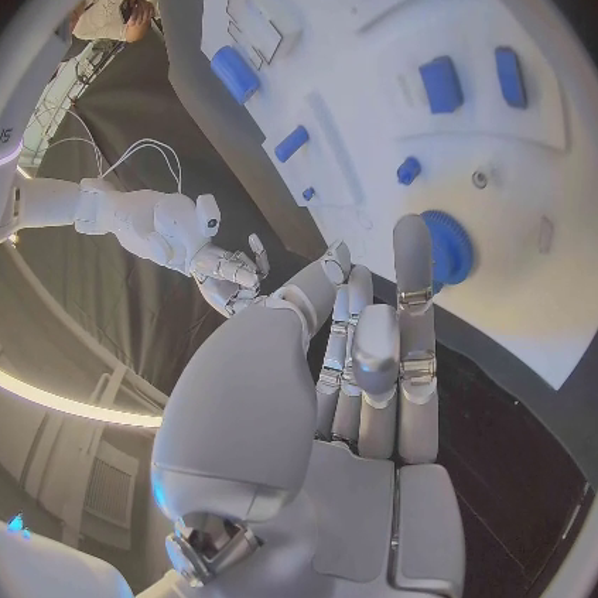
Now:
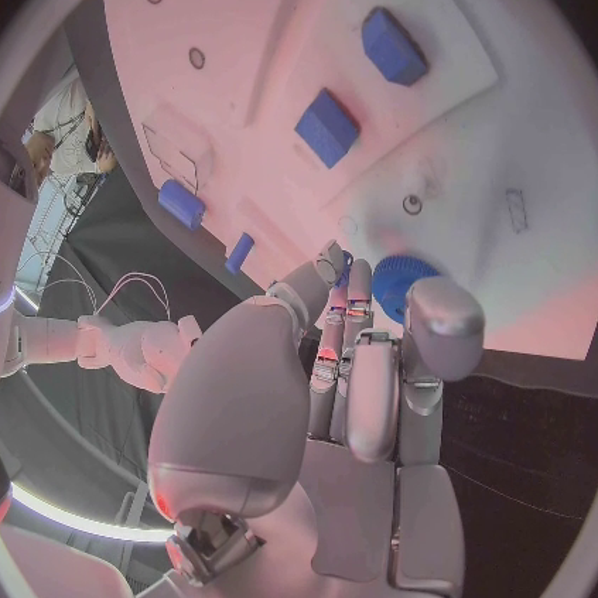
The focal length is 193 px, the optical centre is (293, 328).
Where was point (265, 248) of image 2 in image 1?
[318, 148]
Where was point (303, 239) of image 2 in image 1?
[363, 157]
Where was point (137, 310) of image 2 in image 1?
[140, 181]
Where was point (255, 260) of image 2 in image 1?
[298, 161]
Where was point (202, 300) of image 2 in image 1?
[212, 189]
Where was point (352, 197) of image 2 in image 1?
[430, 145]
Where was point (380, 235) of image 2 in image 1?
[439, 189]
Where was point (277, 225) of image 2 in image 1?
[341, 133]
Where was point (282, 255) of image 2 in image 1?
[333, 162]
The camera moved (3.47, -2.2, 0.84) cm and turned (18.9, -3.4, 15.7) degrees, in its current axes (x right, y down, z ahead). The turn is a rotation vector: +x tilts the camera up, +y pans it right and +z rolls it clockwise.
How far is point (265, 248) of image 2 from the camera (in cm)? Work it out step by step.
Same point in image 1: (318, 148)
Lens distortion: too large to triangulate
Depth by eye ≈ 20.2 cm
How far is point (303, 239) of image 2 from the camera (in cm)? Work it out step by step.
Same point in image 1: (363, 157)
Lens distortion: too large to triangulate
Depth by eye ≈ 16.6 cm
